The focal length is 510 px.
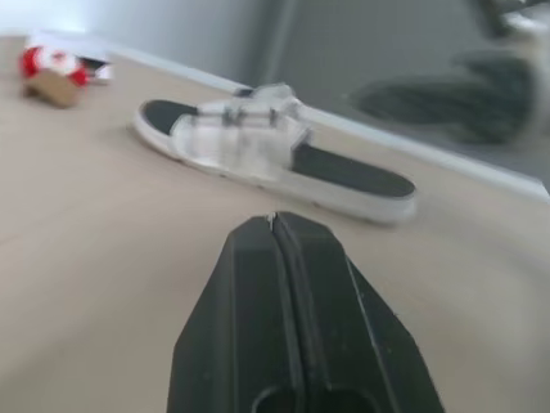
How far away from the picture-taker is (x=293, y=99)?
44.4 cm

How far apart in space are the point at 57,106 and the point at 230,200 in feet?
0.79

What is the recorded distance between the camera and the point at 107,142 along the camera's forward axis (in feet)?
1.48

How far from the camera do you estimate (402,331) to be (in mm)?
66

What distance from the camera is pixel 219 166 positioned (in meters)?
0.41

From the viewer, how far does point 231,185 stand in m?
0.43

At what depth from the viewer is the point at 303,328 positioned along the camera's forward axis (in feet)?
0.21

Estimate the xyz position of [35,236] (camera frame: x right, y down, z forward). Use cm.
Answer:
(-13.9, 1.7, 28.2)

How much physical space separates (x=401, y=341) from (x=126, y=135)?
1.484 feet

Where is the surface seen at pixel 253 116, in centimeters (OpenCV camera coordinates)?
(-1.7, -7.3, 41.2)

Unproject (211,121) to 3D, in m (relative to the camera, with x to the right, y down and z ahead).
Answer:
(-0.052, -0.070, 0.413)

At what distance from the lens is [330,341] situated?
0.06m

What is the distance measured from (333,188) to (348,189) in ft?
0.04

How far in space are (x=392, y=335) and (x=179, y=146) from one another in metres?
0.36

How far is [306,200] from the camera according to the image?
0.42 meters

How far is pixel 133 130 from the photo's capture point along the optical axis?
500mm
